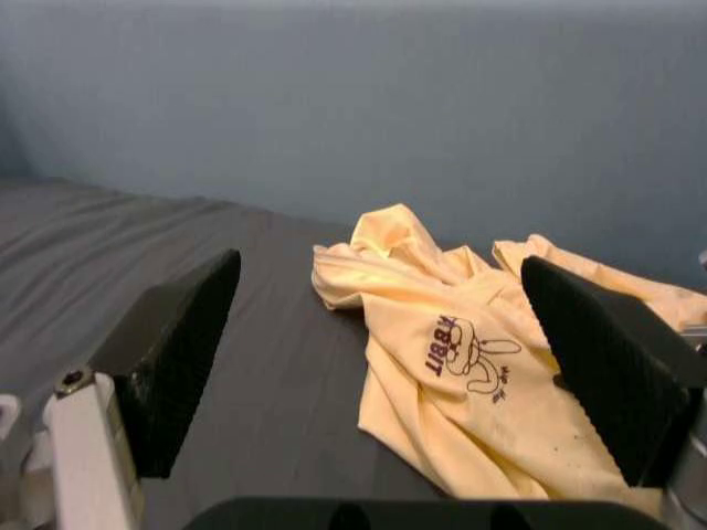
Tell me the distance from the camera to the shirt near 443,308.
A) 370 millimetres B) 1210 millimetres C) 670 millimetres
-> A
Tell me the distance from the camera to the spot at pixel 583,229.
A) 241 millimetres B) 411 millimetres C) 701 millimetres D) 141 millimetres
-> C
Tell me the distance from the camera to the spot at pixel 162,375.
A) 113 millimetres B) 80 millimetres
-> B
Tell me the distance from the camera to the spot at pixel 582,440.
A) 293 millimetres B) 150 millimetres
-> A
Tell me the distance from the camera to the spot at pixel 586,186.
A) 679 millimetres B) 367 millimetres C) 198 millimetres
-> A
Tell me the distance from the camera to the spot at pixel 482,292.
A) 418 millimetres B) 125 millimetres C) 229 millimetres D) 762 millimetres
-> A
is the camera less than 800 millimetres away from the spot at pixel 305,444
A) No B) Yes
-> B
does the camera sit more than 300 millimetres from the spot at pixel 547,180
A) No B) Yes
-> B
